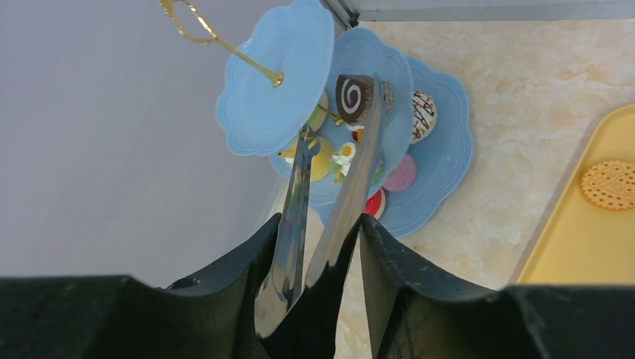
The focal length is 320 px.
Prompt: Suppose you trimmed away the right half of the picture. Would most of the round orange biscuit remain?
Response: no

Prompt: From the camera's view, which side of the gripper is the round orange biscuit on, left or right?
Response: right

